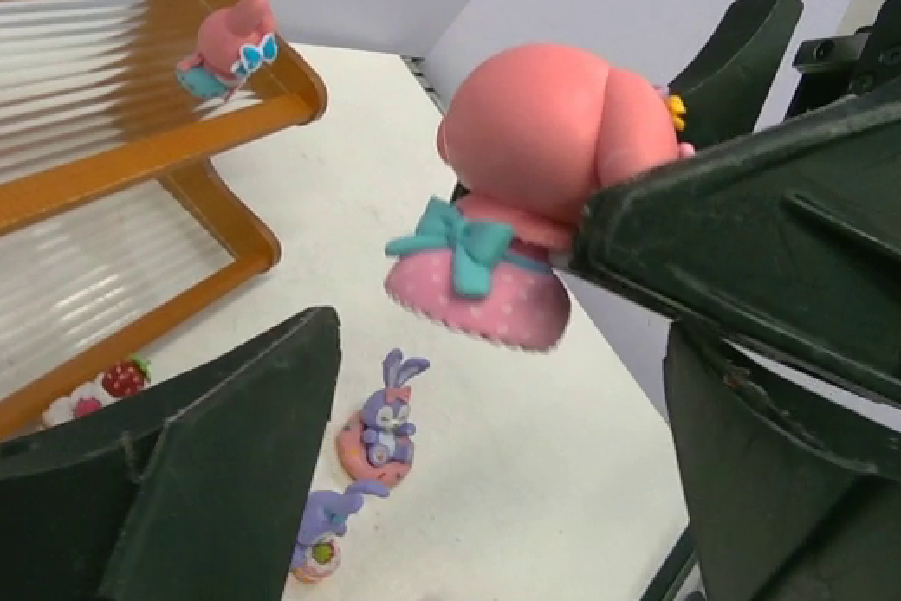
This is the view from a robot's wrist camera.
Q: Report the longest visible dimension of the small toy at (238, 42). (Unit: m) Return JSON.
A: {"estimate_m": 0.069}
Q: Find the distance between the pink figurine at (550, 125) and the camera. (Unit: m) Return JSON.
A: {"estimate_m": 0.119}
Q: Judging by the image, how wide do you think the small toy at (238, 42) is? (Unit: m) Return JSON.
A: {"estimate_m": 0.039}
Q: how far apart the small toy at (238, 42) and the pink figurine at (550, 125)
(Unit: m) Return JSON.
A: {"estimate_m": 0.327}
